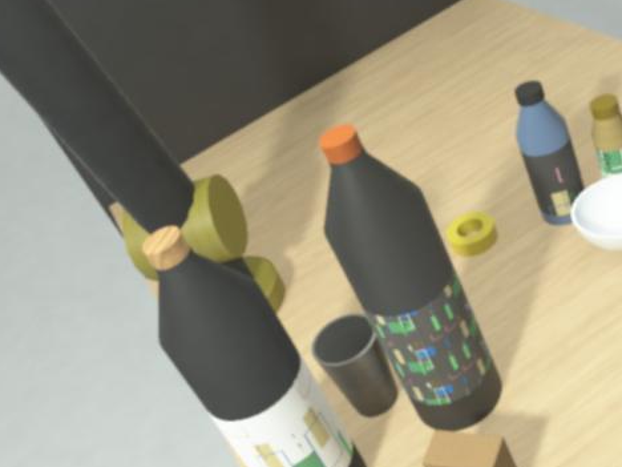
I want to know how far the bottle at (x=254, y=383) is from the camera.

Maybe 69.9 cm.

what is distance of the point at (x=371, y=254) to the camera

69.5 cm, roughly.

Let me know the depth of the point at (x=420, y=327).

74.0 cm from the camera.

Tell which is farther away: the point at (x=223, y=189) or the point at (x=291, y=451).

The point at (x=223, y=189) is the farther one.

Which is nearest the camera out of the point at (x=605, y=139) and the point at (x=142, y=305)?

The point at (x=605, y=139), it seems.

